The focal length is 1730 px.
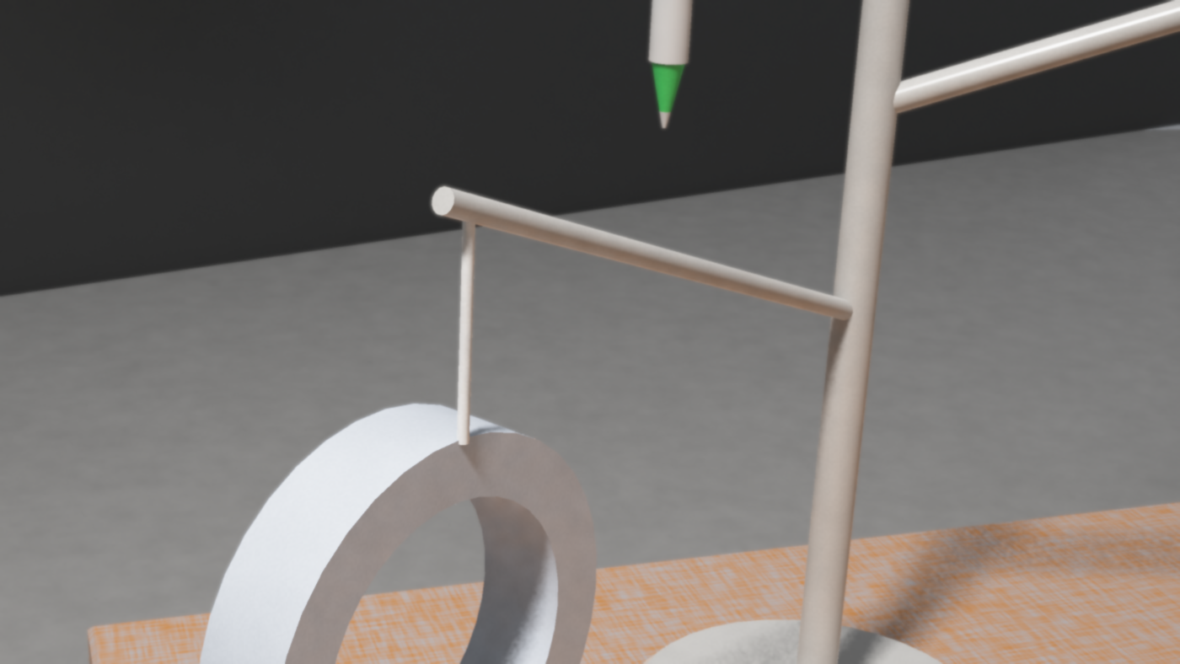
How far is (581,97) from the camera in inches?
159.75

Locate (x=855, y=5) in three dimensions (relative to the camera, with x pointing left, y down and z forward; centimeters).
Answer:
(-69.3, -85.3, 451.0)

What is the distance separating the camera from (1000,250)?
4.015 meters

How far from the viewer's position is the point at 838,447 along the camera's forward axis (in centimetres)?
50.9

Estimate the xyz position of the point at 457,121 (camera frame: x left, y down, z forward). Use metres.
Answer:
(0.297, -0.471, 3.866)

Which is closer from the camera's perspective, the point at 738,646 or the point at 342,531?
the point at 342,531

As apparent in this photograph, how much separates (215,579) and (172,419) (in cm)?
57.7

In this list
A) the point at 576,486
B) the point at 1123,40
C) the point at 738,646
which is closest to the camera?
the point at 576,486

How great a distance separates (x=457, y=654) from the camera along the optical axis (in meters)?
0.592

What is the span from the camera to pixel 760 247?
394.2 centimetres

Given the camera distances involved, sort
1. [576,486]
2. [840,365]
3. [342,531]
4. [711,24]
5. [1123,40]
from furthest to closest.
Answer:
1. [711,24]
2. [840,365]
3. [1123,40]
4. [576,486]
5. [342,531]

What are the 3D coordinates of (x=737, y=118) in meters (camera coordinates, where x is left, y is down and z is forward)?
(-0.375, -0.542, 4.376)

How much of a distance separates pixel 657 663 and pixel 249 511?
6.557ft

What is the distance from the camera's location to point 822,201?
171.96 inches

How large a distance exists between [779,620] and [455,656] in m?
0.112

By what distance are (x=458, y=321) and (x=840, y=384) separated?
2.857m

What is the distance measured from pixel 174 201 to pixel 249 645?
3.262 metres

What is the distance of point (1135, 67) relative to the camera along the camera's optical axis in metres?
5.315

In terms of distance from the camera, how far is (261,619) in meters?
0.356

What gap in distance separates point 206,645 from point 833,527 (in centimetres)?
21.8

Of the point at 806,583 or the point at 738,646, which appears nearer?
the point at 806,583

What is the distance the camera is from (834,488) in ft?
1.685

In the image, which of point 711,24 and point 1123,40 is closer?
point 1123,40
